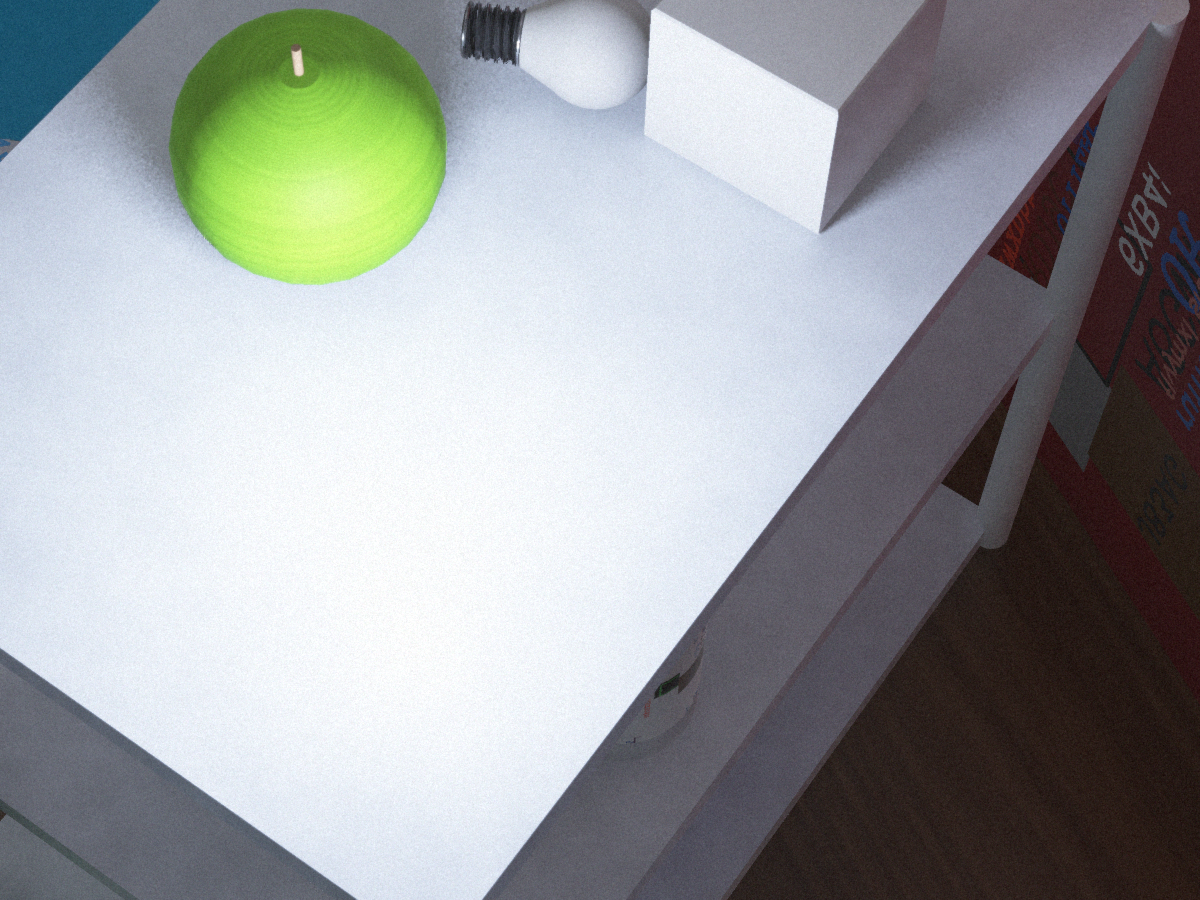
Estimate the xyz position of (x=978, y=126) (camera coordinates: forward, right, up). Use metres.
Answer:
(0.771, 0.108, 0.093)

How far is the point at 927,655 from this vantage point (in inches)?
42.25

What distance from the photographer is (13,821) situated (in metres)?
1.018

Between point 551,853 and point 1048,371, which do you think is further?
point 1048,371

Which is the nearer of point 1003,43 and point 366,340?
point 366,340

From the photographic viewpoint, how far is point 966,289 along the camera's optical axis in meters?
0.942

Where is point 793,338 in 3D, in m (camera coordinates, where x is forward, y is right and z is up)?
(0.737, 0.053, 0.030)

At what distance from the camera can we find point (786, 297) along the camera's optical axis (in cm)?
74.3

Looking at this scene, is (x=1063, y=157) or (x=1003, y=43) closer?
(x=1003, y=43)

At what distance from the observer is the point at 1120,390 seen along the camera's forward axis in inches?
40.00

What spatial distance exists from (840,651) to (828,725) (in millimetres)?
32

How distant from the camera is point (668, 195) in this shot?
2.487 feet

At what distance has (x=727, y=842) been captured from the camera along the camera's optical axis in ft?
3.344

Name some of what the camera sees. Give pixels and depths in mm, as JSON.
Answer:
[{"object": "bulb", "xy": [567, 46], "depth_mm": 745}]

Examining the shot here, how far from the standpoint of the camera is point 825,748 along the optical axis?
40.87 inches

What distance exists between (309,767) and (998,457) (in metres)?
0.434

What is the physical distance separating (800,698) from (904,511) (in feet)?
0.552

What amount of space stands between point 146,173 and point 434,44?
92 millimetres
